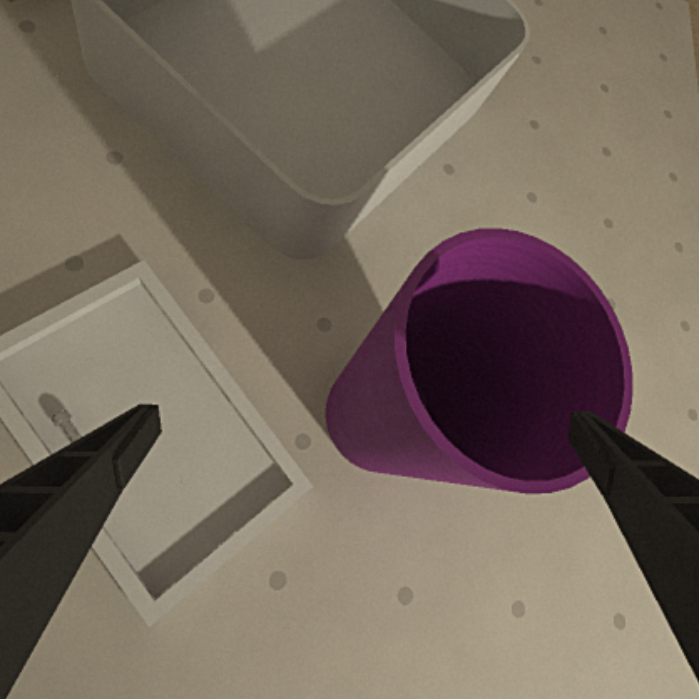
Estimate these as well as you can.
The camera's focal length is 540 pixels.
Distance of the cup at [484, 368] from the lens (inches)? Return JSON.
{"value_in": 8.3}
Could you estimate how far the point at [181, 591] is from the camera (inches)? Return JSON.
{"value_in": 7.9}
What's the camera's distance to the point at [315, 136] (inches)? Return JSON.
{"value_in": 10.8}
